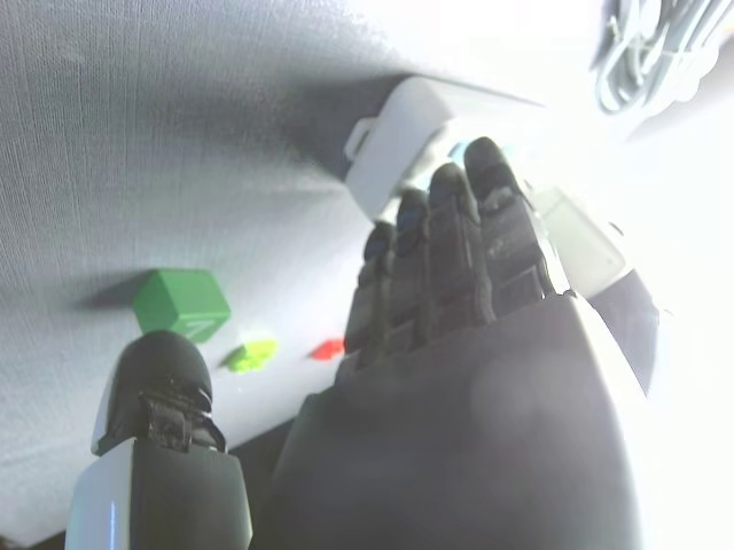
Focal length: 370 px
Operator: Is the spot at pixel column 225, row 380 more than 20 cm from where the picture was taken?
Robot: Yes
Operator: Is the spot at pixel column 311, row 253 more than 40 cm from where the picture was taken?
Robot: No
Operator: Is the spot at pixel column 119, row 254 more than 30 cm from where the picture was taken?
Robot: No
Operator: Is the spot at pixel column 689, row 237 more than 30 cm from where the picture was taken?
Robot: Yes
Operator: Is the spot at pixel column 146, row 163 more than 20 cm from where the picture was taken?
Robot: No
Operator: Is the spot at pixel column 185, row 205 more than 21 cm from where the picture was taken?
Robot: No
